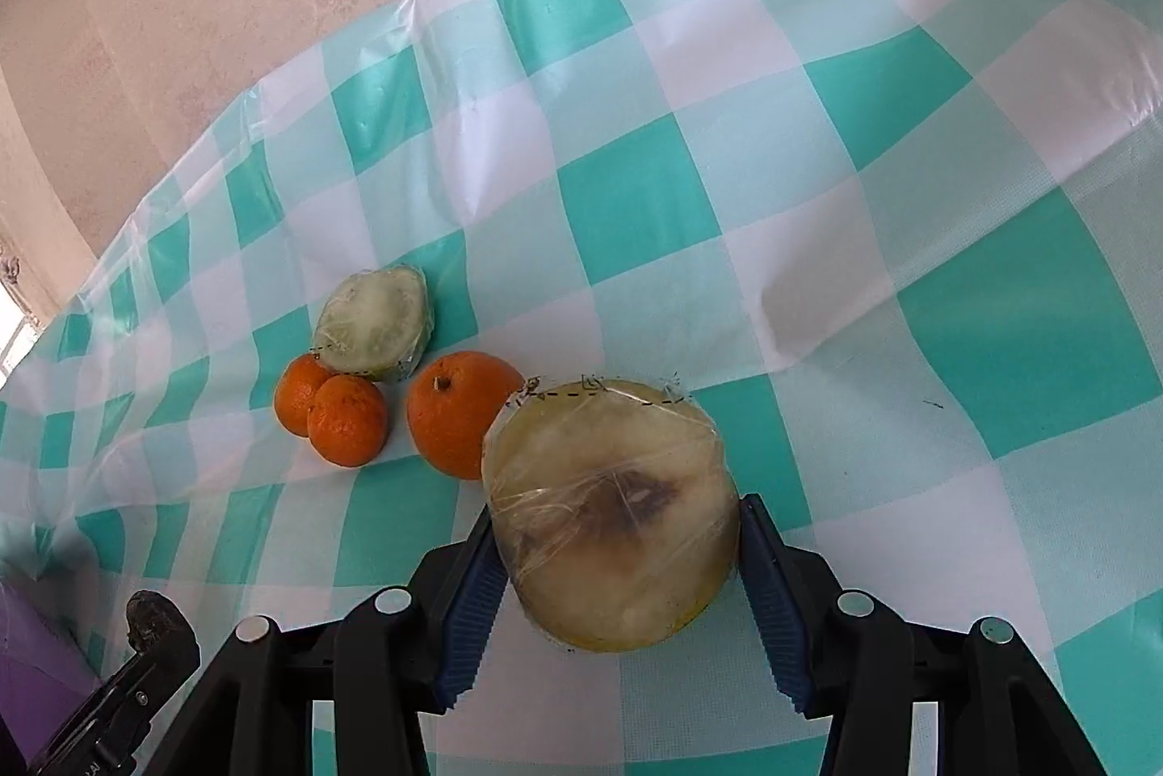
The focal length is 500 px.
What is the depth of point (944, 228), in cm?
11.4
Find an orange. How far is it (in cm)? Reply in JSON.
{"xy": [457, 396], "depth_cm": 15.2}
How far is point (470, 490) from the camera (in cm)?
16.9
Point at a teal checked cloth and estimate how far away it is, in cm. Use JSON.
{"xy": [910, 177], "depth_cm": 13.0}
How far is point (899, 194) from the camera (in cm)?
13.3
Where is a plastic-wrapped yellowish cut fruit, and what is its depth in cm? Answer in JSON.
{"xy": [610, 487], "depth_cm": 10.2}
